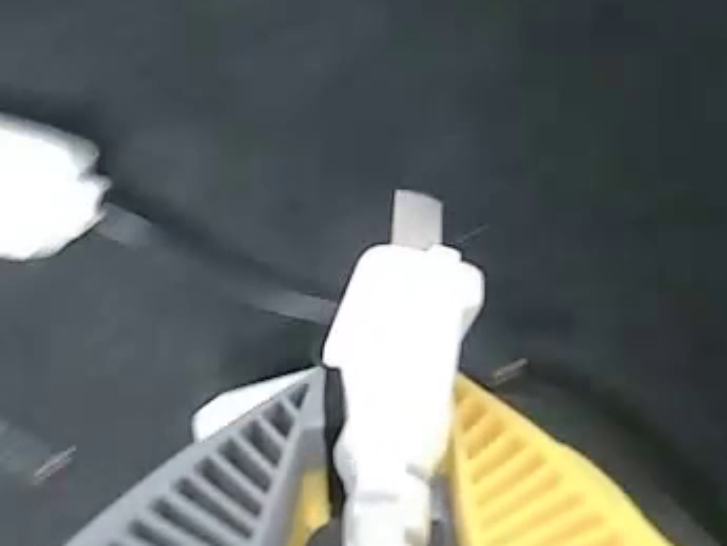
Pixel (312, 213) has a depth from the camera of 25.6 centimetres.
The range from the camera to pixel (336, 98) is 25.0 centimetres.
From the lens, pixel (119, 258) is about 27.2 centimetres away.
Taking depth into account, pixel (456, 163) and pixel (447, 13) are 3.8 centimetres apart.
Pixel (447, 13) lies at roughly 24.0 centimetres from the camera.
